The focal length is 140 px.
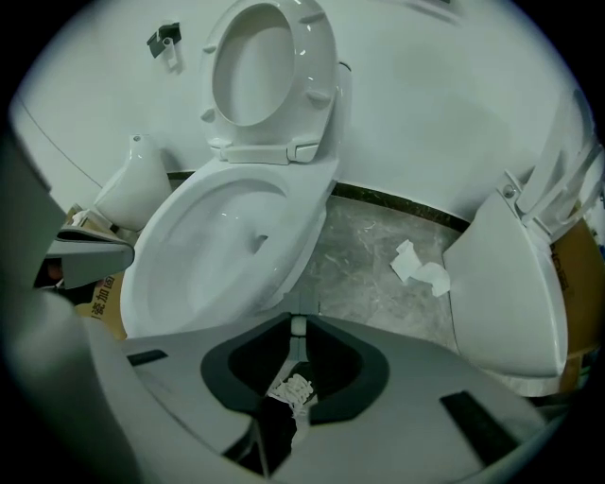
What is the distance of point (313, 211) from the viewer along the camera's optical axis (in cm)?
22.2

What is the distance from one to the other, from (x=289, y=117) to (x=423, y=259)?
76.5cm

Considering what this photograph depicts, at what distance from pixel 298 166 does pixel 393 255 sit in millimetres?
561

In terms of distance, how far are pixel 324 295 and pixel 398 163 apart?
2.213 feet

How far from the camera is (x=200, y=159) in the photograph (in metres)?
0.864

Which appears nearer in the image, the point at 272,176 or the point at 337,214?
the point at 272,176

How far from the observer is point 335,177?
298 mm

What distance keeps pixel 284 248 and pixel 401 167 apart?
71.3 centimetres

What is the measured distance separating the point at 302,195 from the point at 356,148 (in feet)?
1.753

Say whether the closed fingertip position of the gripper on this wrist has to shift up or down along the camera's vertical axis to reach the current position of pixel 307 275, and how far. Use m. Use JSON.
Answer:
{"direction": "down", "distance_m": 0.083}

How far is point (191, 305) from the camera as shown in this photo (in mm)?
236

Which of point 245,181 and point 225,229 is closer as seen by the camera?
point 245,181

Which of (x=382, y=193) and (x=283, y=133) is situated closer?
(x=283, y=133)

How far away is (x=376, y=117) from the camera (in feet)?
1.383

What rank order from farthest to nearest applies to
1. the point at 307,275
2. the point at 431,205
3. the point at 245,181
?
the point at 431,205, the point at 307,275, the point at 245,181

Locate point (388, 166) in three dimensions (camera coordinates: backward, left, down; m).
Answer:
(-0.571, -0.420, -0.357)

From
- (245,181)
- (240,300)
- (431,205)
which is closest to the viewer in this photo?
(240,300)

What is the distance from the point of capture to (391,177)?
605 millimetres

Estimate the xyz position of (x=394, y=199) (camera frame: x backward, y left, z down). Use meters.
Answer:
(-0.685, -0.515, -0.229)

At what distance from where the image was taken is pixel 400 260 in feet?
1.811

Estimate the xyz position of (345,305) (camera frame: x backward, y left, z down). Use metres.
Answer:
(-0.486, -0.164, 0.236)

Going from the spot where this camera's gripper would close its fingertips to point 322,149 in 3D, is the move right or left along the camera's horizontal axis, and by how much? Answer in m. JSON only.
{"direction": "right", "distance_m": 0.057}

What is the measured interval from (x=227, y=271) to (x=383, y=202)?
81.7cm

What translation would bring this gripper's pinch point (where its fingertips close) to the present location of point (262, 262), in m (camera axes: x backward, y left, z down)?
(-0.068, 0.041, -0.027)

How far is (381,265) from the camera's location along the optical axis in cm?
55.9

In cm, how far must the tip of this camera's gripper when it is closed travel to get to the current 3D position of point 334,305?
44.4

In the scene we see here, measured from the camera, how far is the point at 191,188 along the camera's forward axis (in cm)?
29.5
